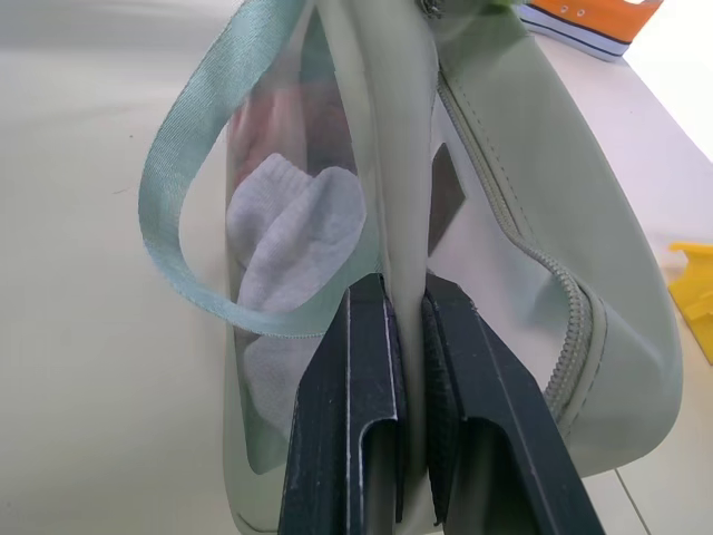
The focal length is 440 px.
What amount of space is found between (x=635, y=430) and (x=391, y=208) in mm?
66

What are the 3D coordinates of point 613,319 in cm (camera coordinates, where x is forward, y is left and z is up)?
(8.7, -5.2, -1.0)

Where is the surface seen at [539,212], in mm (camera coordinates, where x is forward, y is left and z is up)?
(113, -49, 14)

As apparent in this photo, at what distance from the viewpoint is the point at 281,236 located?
185 mm

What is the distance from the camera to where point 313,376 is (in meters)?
0.065

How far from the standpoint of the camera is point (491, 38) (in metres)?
0.129

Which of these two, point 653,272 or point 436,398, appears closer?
point 436,398

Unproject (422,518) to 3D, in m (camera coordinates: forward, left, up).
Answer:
(0.069, -0.011, -0.040)

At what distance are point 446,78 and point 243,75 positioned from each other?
6.9 centimetres

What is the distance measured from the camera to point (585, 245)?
0.108m

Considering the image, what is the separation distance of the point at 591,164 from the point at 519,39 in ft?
0.144

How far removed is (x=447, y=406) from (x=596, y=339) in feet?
0.132

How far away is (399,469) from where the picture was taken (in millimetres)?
61

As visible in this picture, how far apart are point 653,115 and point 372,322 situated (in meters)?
0.696

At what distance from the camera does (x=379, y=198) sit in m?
0.088

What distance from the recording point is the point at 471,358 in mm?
64

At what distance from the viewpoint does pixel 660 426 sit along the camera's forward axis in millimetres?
90

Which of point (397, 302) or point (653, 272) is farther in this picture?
point (653, 272)

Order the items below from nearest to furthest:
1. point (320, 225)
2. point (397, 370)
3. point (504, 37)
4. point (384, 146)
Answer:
point (397, 370) < point (384, 146) < point (504, 37) < point (320, 225)

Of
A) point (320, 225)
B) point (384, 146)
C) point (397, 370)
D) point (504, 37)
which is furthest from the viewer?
point (320, 225)

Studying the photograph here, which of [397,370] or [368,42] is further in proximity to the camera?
[368,42]

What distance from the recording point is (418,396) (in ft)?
0.232

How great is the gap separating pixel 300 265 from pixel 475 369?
123 mm
